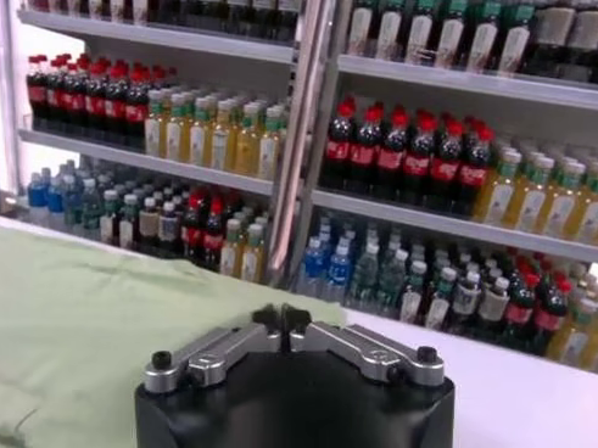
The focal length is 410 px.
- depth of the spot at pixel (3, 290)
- Looks like 14.6 inches.
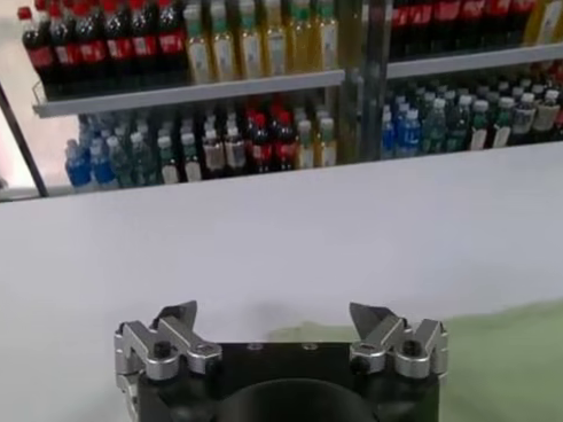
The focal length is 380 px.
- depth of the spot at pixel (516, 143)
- Looks like 50.6 inches.
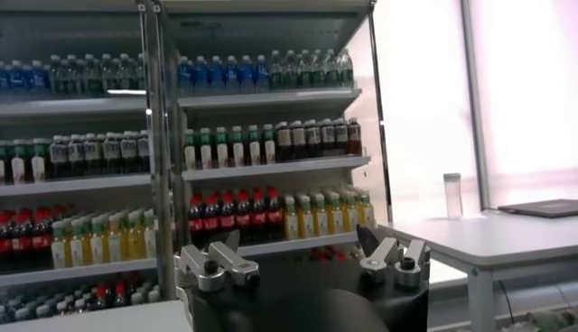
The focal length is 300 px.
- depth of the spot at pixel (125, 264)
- Looks like 48.2 inches.
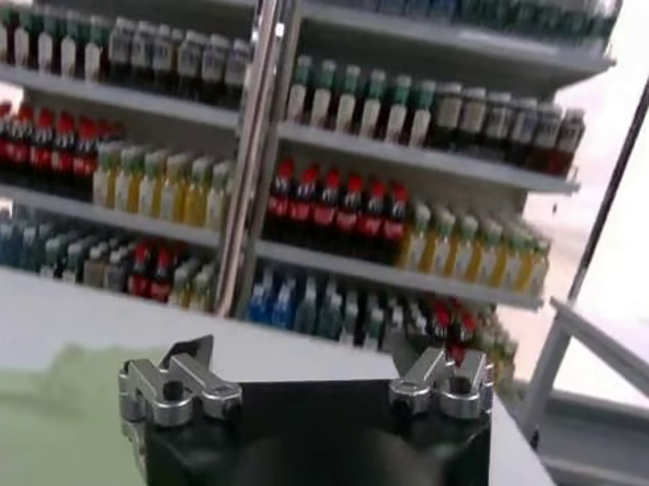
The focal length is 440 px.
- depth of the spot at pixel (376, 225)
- Looks like 52.0 inches.
